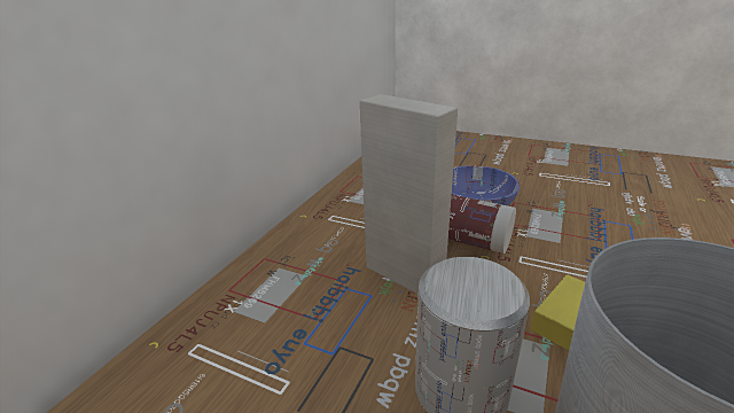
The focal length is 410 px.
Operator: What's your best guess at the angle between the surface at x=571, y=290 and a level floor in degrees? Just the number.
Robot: 0
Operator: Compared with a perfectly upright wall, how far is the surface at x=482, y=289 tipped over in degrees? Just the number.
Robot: 90
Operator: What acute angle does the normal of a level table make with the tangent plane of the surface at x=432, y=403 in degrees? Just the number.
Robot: 0
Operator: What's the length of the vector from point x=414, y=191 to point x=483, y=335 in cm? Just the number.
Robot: 16.2
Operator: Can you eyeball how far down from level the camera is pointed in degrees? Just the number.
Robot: 29
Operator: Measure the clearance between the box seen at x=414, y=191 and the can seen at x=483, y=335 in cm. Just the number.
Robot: 7.1
